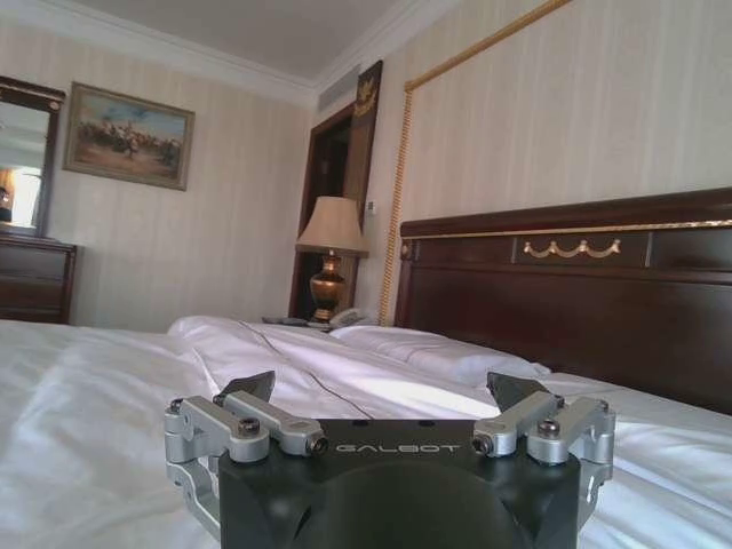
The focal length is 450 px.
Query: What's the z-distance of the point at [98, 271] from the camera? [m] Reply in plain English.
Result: 3.20 meters from the camera.
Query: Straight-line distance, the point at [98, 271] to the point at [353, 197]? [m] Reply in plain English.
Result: About 1.92 meters apart.
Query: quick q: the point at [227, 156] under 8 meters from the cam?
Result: yes
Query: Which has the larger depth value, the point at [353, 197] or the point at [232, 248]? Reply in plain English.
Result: Looks like the point at [232, 248].
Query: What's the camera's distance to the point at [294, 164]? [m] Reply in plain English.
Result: About 3.85 meters from the camera.
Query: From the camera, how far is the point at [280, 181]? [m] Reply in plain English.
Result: About 3.80 meters from the camera.
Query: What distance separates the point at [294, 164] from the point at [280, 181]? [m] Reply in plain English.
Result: Just about 0.20 meters.
